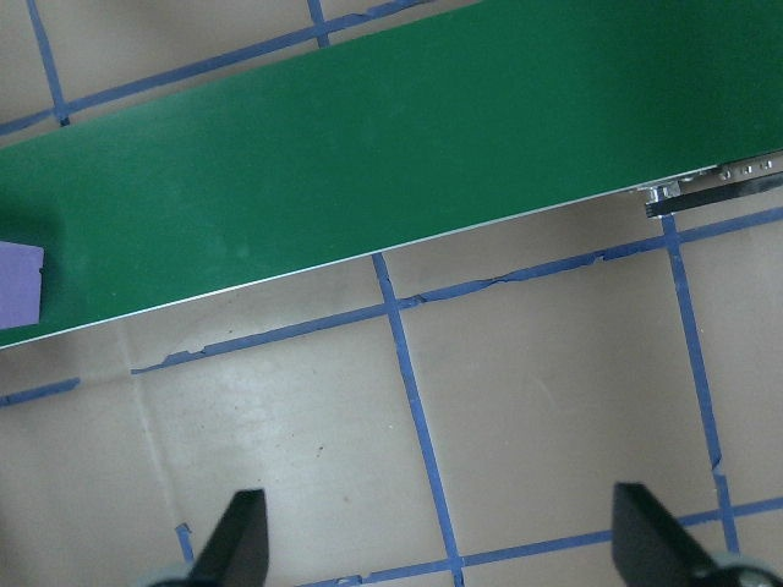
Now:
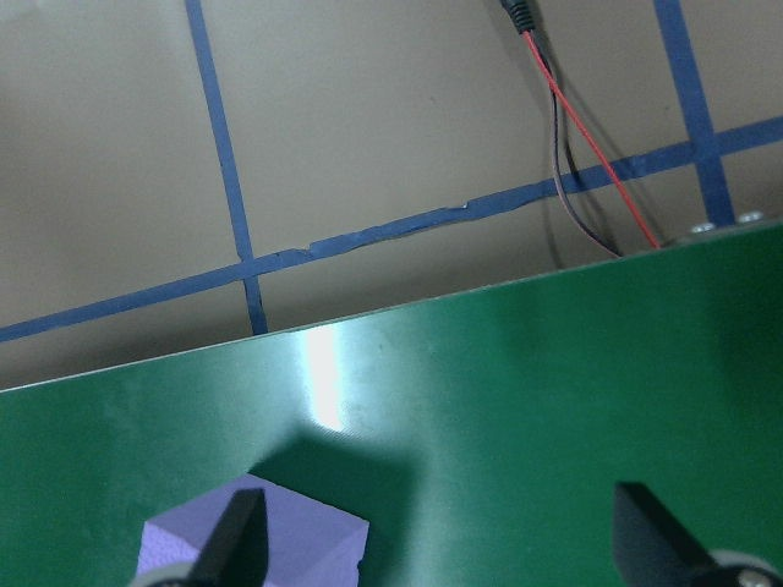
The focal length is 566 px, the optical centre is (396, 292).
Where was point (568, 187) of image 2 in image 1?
out of view
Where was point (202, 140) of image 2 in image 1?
out of view
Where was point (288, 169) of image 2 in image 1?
out of view
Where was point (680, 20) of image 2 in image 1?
out of view
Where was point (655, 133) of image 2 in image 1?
out of view
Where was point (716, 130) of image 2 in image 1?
out of view
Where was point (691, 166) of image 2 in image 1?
out of view
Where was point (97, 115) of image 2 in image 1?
out of view
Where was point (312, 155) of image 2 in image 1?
out of view
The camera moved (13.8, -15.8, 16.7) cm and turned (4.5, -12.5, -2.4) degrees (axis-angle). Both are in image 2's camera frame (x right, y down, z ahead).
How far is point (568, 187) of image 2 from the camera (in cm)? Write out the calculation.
Match in image 1: out of view, so can't triangulate
Estimated depth: about 26.6 cm
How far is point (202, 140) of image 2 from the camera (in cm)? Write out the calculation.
Match in image 1: out of view, so can't triangulate
Estimated depth: about 33.4 cm
